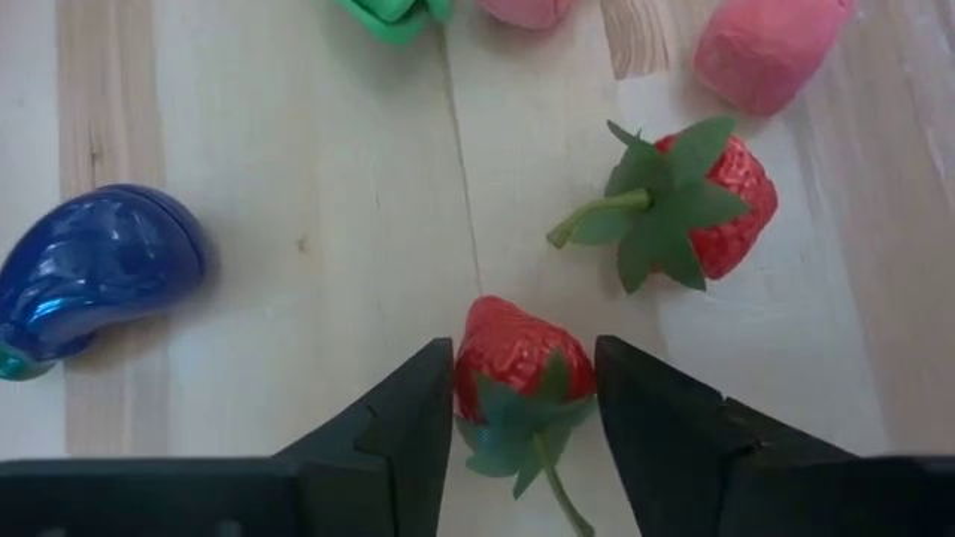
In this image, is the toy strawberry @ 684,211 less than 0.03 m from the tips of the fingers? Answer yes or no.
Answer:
no
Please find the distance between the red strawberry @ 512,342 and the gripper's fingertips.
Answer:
Approximately 0.010 m.
